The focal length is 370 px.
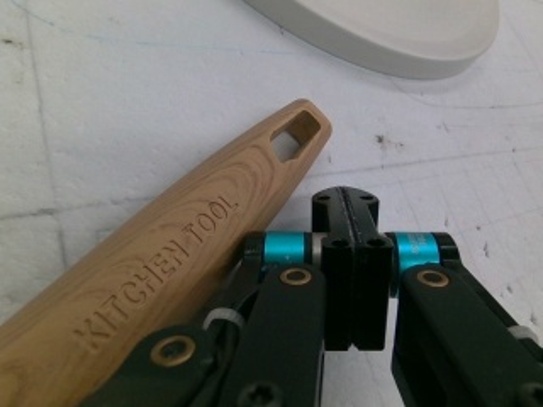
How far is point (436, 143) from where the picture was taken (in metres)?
0.150

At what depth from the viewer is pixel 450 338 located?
0.166ft

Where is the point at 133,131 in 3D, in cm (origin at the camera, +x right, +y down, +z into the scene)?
(-3.7, -1.9, 10.2)

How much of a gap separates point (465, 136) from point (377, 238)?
4.58 inches

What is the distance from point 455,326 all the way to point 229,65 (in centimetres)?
10.5

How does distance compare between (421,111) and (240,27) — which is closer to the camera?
(240,27)

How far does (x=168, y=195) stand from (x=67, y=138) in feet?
0.117

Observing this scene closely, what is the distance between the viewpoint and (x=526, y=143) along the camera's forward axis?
180 mm

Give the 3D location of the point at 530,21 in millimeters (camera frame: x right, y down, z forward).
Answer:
(188, -133, 249)

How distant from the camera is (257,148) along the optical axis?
8.6 cm

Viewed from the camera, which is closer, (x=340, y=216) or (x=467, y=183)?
(x=340, y=216)

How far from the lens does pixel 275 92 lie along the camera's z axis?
5.01 inches

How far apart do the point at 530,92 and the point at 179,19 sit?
7.90 inches

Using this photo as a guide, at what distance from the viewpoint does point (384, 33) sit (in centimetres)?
14.9

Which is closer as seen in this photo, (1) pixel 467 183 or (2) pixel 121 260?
(2) pixel 121 260

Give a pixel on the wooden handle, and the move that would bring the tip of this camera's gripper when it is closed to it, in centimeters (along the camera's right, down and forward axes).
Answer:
(156, 262), offset (-4.1, 0.3, -4.3)

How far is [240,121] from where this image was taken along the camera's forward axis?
0.117 meters

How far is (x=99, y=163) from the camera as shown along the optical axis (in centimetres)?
9.6
